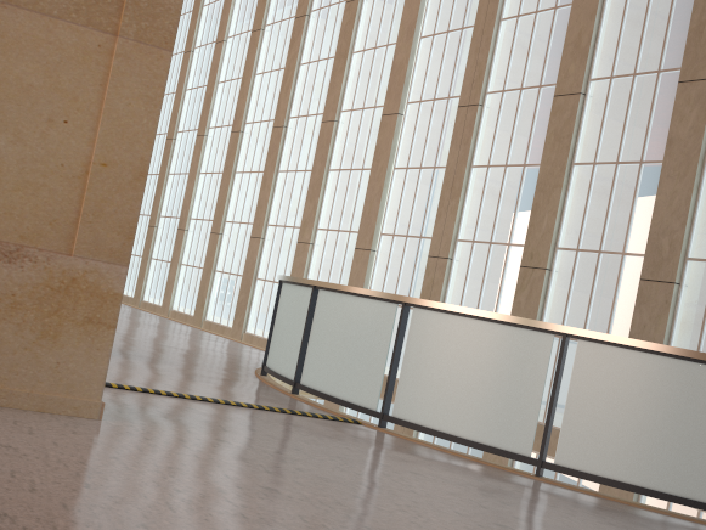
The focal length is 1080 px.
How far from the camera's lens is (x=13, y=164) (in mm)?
9391

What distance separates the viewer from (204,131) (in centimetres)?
3861

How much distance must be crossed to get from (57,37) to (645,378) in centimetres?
719

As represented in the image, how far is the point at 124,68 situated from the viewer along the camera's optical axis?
9.81 m

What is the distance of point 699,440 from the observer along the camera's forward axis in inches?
465

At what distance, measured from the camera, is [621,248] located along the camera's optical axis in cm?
1986

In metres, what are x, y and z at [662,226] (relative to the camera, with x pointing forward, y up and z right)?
(18.91, 0.66, 5.28)

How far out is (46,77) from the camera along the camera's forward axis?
9.48 m

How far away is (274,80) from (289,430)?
2389 centimetres

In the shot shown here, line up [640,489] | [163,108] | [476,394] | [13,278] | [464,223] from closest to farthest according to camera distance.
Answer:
[13,278] < [640,489] < [476,394] < [464,223] < [163,108]

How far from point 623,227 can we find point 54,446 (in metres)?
14.0

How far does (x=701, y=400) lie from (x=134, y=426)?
6069mm

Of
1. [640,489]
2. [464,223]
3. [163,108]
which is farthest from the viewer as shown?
[163,108]

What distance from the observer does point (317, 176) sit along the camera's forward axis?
30.3 metres

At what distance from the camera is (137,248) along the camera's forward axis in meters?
43.0

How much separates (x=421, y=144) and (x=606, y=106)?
6.26 meters

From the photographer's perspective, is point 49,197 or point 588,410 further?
point 588,410

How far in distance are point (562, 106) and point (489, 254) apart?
3.45 m

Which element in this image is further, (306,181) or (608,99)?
(306,181)

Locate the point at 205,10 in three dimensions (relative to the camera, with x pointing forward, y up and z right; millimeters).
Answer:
(41394, 9882, -5707)

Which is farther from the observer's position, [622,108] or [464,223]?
[464,223]

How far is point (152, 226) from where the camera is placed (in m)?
41.6

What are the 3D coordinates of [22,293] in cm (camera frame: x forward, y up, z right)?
(948, -26, -297)
